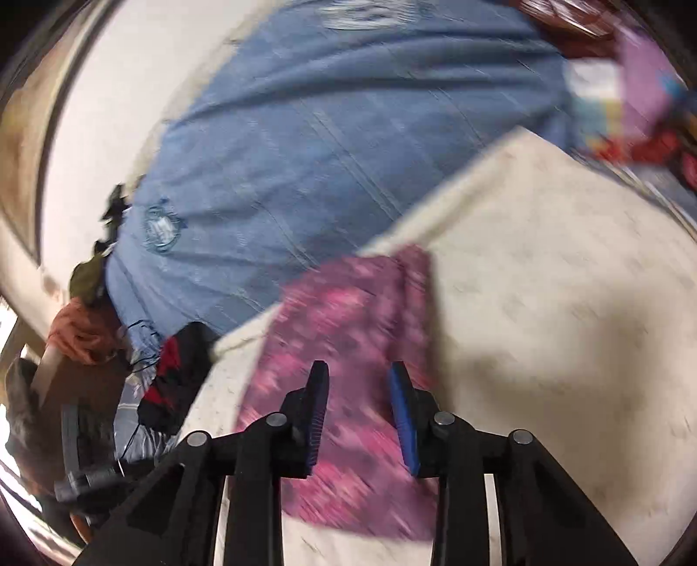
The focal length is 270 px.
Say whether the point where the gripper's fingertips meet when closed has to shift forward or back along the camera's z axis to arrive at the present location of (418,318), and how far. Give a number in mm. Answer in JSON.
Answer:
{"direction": "forward", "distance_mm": 90}

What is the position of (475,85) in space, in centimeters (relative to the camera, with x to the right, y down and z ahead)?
(17.7, -30.2, 26.6)

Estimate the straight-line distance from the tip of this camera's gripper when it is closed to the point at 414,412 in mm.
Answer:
49

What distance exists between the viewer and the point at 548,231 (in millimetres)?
181

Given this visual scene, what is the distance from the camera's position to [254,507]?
4.4cm

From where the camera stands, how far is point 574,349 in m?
0.121

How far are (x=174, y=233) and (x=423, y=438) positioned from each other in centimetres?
62.2

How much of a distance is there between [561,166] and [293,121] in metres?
0.377

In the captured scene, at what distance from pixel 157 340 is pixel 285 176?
64.4 centimetres

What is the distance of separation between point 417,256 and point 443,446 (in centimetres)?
23.9

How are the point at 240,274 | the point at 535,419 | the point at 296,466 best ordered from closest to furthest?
1. the point at 296,466
2. the point at 535,419
3. the point at 240,274

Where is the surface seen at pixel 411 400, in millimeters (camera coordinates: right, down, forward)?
(22, 38, 91)

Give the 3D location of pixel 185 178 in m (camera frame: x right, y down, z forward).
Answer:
(-0.339, -0.239, 0.432)

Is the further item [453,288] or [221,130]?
[221,130]

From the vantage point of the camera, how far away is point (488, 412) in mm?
142

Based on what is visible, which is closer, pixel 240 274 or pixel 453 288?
pixel 453 288

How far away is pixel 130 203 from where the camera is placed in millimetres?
507

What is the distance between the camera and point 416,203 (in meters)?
0.373

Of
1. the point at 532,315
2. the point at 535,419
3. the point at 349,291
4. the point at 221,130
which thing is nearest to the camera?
the point at 535,419

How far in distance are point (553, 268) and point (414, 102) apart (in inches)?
11.64

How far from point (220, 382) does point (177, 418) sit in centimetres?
23.5

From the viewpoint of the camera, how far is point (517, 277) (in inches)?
7.21

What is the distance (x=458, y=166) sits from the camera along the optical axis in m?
0.331

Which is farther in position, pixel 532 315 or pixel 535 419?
pixel 532 315

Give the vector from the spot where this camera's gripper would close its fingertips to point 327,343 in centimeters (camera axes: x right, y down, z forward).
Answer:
(-2.4, 0.9, 12.2)

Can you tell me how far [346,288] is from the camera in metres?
0.298

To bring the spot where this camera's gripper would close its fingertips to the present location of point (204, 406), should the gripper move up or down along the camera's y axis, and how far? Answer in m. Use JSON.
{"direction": "down", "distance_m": 0.180}
